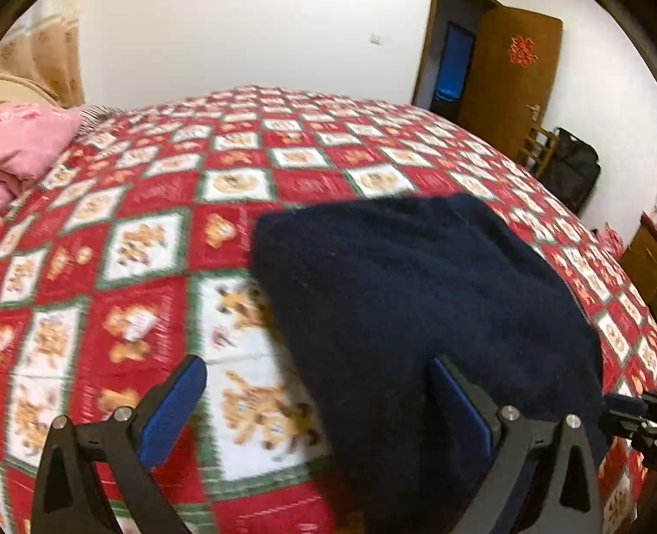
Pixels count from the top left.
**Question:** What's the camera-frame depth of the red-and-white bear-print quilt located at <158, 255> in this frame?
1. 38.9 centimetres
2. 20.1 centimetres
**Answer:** 2.

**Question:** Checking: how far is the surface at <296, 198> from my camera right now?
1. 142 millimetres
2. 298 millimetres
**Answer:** 2.

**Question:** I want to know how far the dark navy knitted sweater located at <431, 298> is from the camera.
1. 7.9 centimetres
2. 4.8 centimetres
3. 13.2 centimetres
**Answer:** 3.

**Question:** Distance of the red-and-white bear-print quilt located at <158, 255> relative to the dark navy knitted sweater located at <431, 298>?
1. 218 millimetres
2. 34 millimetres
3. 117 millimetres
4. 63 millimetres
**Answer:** 1.

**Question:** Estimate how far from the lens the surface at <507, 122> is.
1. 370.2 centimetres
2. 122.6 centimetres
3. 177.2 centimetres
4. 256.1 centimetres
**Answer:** 3.

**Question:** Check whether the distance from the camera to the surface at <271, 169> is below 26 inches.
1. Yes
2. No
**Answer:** 1.

